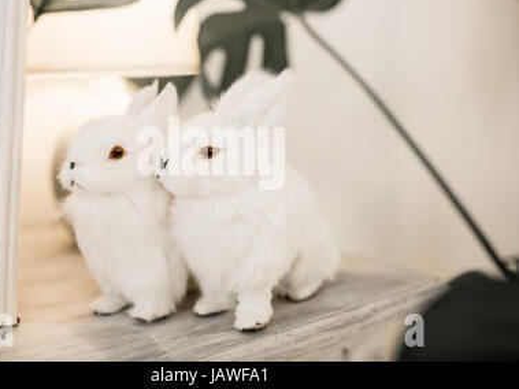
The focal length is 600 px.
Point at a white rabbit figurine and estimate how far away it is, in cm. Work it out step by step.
Position in the image: (245, 214)
Opposite edges: (226, 93), (264, 323)
Size in pixels = sqrt((264 - 226)**2 + (323 - 93)**2) = 233 px
True size ~ 15.0 cm
Depth = focal length * true size / size in pixels = 600 * 15.0 / 233 = 38.6 cm
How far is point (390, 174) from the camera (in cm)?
56.3
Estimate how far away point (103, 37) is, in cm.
45.9
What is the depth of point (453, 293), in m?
0.436
